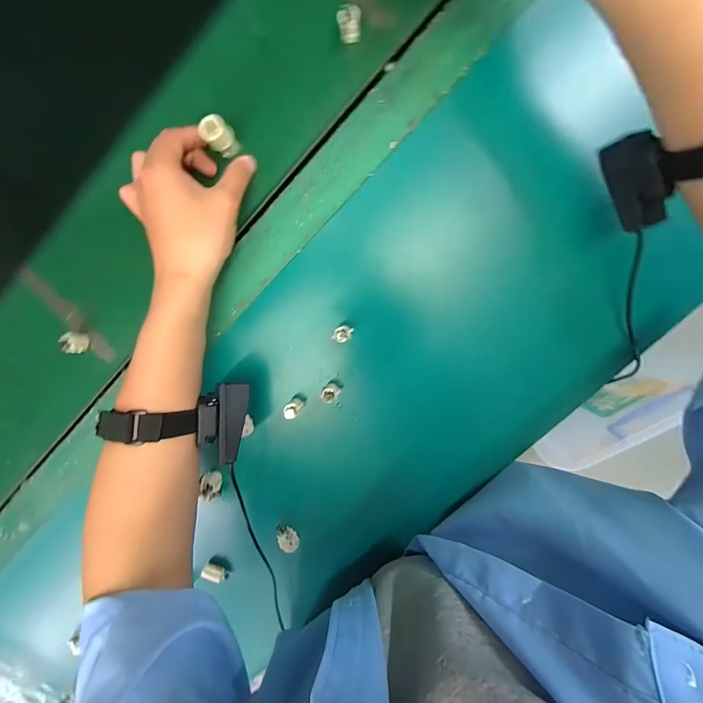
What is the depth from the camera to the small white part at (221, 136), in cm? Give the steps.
Edges: (204, 116), (235, 156)
Physical size across the line of sight ≈ 4.4 cm
Size in the image = √((235 − 204)² + (156 − 116)²) = 51 px
Focal length ≈ 350 px
Distance from the camera = focal length × physical size / size in the image = 350 × 4.4 / 51 = 30.2 cm
